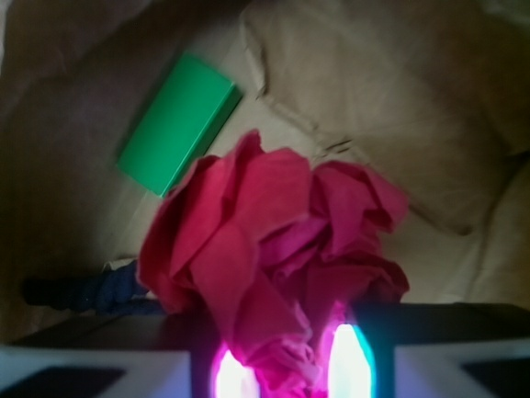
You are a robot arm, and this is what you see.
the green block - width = 32 millimeters
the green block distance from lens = 135 millimeters
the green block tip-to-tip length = 61 millimeters
